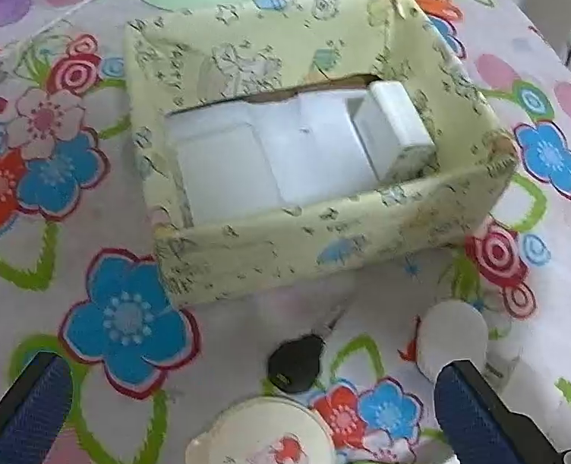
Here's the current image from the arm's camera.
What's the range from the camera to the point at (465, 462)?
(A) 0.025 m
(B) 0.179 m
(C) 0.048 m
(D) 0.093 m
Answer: (D)
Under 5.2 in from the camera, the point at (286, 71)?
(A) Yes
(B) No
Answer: (B)
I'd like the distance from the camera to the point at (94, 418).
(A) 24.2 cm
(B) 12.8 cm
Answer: (A)
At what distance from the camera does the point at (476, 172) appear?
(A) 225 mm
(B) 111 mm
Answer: (A)
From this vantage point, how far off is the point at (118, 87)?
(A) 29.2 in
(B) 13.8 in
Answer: (B)
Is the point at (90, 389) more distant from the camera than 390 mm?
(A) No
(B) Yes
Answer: (A)
